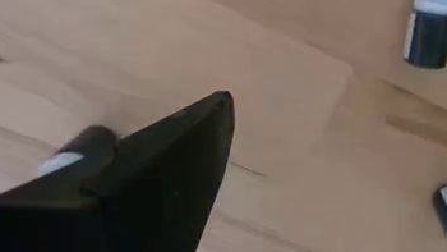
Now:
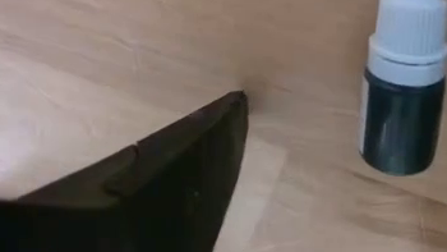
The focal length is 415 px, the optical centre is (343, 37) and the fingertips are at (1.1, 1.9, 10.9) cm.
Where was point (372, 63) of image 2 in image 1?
[416, 3]
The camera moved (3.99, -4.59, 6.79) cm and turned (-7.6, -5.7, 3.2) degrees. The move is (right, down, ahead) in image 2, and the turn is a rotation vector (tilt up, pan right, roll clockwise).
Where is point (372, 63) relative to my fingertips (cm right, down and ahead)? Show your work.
In image 1: (416, 3)
Lens distortion: small
Corrected for the turn = (416, 3) rotated by (7.6, 5.7, -3.2) degrees = (458, -60)
Disparity in y = -60 − 63 = -123 px
Pixels from centre = -60 − 37 = -97 px
Depth = (focal length × move down − pixels from centre × move ahead) ÷ disparity = (415 × (-4.59) − (-97) × 6.79) ÷ (-123) = (-1904.85 − (-658.63)) ÷ (-123) = -1246.22 ÷ (-123) = 10.1 cm
Right of the camera = (x − centre x) × depth ÷ focal length = (372 − 343) × 10.1 ÷ 415 = 0.7 cm
Down from the camera = (y − centre y) × depth ÷ focal length = (63 − 37) × 10.1 ÷ 415 = 0.6 cm
From the fingertips = (right, down, depth) − fingertips = (0.7, 0.6, 10.1) − (1.1, 1.9, 10.9) = (-0.4, -1.3, -0.8) cm
If I closed now, would that point be between the fingertips? maybe
